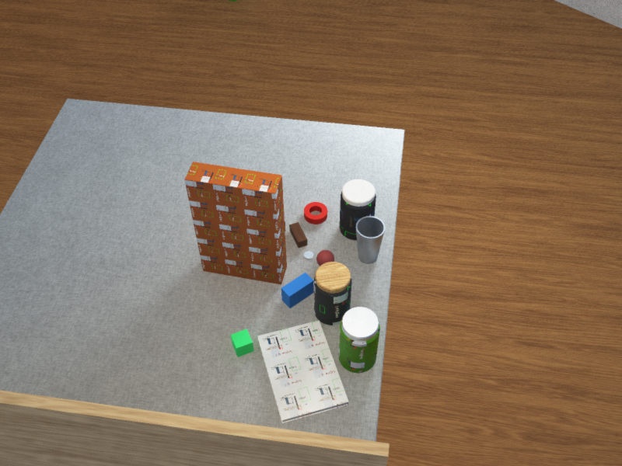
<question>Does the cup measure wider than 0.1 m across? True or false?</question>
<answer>False</answer>
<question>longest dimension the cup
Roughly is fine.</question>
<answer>0.1 m</answer>
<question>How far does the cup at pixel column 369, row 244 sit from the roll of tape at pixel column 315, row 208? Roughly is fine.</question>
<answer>0.2 m</answer>
